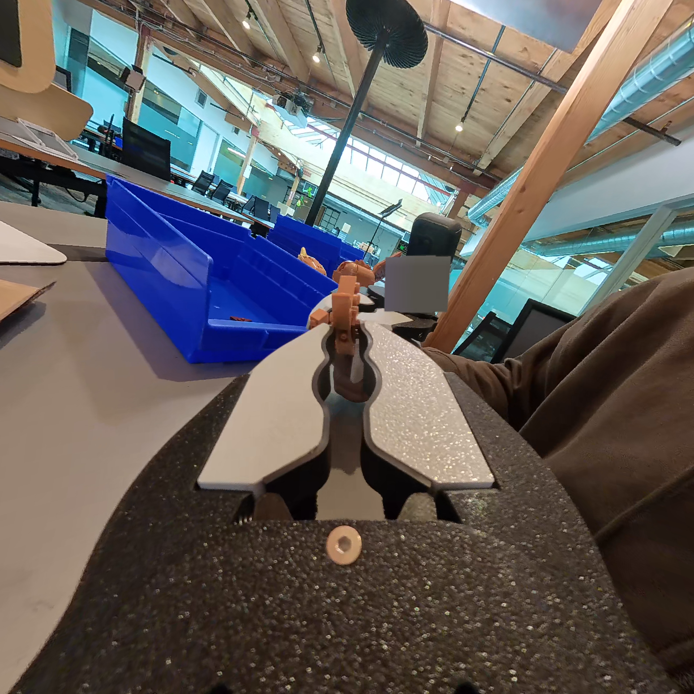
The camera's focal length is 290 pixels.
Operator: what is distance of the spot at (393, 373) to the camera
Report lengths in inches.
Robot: 4 in
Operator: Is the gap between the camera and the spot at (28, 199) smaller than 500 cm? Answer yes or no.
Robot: yes
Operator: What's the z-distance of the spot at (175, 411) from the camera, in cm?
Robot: 21 cm
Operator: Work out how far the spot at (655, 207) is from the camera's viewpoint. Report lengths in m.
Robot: 2.45 m
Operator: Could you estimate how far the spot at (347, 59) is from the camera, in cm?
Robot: 399 cm
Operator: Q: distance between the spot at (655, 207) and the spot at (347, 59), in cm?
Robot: 410 cm
